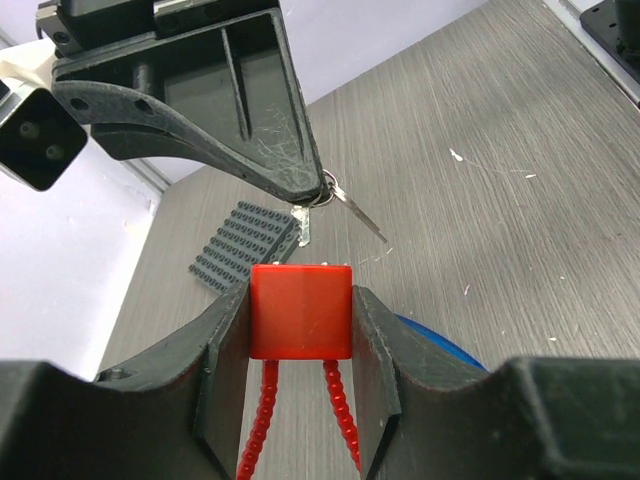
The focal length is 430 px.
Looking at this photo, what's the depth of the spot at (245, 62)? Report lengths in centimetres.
18.1 cm
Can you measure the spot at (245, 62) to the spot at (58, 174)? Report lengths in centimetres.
12.3 cm
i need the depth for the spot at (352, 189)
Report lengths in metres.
0.530 m
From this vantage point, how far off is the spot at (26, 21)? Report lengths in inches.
26.0 in
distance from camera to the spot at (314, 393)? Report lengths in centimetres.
38.5 cm
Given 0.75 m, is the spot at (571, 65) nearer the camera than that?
Yes
